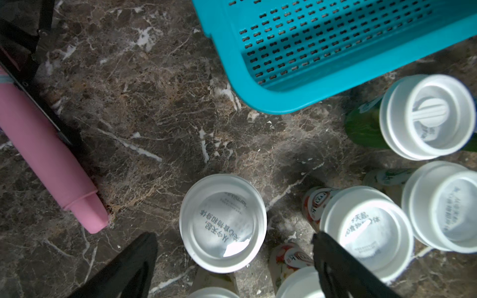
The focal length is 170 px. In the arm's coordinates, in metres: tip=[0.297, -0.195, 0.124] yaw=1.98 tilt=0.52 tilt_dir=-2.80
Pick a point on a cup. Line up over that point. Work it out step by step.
Cup: at (222, 215)
Where the gripper would land: (232, 213)
Gap right in the image ≈ -0.008 m
Gap up in the image ≈ -0.001 m
Image right, in the arm's axes = (cos(yaw), sin(yaw)) = (cos(1.98), sin(1.98)) = (-0.398, 0.917)
Image up, in the arm's axes = (-sin(yaw), cos(yaw)) = (-0.917, -0.398)
Move = gap right × image right + gap up × image up = -0.008 × (-0.398, 0.917) + (-0.001) × (-0.917, -0.398) = (0.004, -0.007) m
New position = tip + move = (0.297, -0.195) + (0.004, -0.007) = (0.301, -0.202) m
Distance to move = √(0.004² + (-0.007)²) = 0.008 m
Lined up already (within 0.02 m)? 0.008 < 0.02, so yes
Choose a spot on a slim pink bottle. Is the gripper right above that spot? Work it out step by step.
Slim pink bottle: at (77, 187)
Where the gripper would land: (232, 213)
Gap right in the image ≈ -0.161 m
Gap up in the image ≈ 0.013 m
Image right, in the arm's axes = (cos(yaw), sin(yaw)) = (cos(1.98), sin(1.98)) = (-0.398, 0.917)
Image up, in the arm's axes = (-sin(yaw), cos(yaw)) = (-0.917, -0.398)
Move = gap right × image right + gap up × image up = -0.161 × (-0.398, 0.917) + 0.013 × (-0.917, -0.398) = (0.052, -0.153) m
New position = tip + move = (0.297, -0.195) + (0.052, -0.153) = (0.349, -0.348) m
Distance to move = √(0.052² + (-0.153)²) = 0.162 m
Lined up (within 0.02 m)? 0.162 ≥ 0.02, so no
